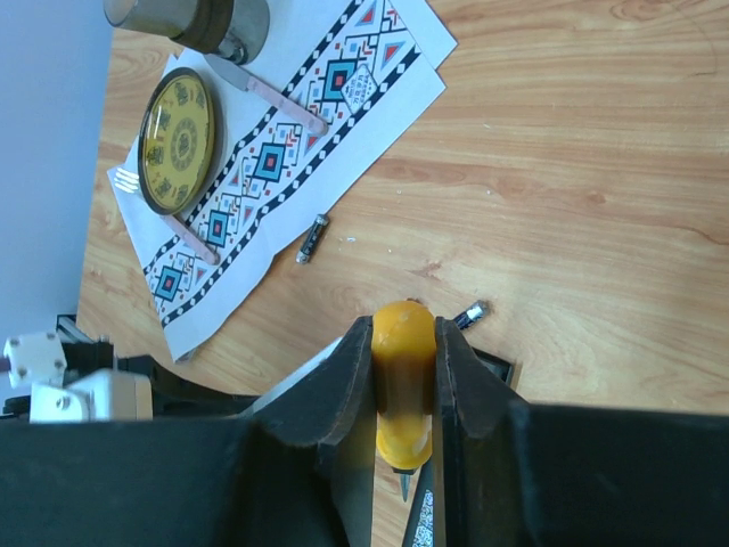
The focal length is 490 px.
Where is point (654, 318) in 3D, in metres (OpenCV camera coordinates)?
(0.139, 0.022, 0.222)

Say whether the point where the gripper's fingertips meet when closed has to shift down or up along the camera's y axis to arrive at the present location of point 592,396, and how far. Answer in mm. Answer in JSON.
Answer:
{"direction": "down", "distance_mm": 45}

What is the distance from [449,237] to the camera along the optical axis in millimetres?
304

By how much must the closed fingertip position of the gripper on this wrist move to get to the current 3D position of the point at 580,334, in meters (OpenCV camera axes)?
(0.106, 0.015, 0.096)

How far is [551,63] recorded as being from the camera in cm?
26.2

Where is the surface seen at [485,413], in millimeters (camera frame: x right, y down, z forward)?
(19, 22, 76)

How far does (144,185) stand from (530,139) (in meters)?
0.440

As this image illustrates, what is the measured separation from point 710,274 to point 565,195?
79 mm

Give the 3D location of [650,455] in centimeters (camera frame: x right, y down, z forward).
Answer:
(1.9, 1.2, 3.1)

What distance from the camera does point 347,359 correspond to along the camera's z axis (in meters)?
0.107

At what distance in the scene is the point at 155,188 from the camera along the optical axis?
0.551m

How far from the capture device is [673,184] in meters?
0.219

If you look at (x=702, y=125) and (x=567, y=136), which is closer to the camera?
(x=702, y=125)

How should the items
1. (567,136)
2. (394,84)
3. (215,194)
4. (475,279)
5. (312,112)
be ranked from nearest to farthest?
(567,136)
(475,279)
(394,84)
(312,112)
(215,194)

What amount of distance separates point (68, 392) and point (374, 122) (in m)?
0.245

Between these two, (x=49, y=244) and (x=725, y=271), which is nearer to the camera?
(x=725, y=271)

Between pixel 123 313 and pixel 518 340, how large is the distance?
0.521 m

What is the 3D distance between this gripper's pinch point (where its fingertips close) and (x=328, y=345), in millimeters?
231

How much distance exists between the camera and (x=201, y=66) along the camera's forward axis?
0.510 metres

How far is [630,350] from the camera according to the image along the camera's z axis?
229 mm

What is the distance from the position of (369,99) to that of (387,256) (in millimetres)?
116

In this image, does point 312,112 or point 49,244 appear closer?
point 312,112

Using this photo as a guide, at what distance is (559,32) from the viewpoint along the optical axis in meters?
0.259

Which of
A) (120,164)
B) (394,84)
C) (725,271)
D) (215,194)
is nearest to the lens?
(725,271)

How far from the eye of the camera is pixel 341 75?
1.232 ft

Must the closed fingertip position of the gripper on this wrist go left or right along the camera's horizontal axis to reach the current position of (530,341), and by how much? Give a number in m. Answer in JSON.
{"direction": "right", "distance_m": 0.086}

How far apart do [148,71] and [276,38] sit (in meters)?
0.254
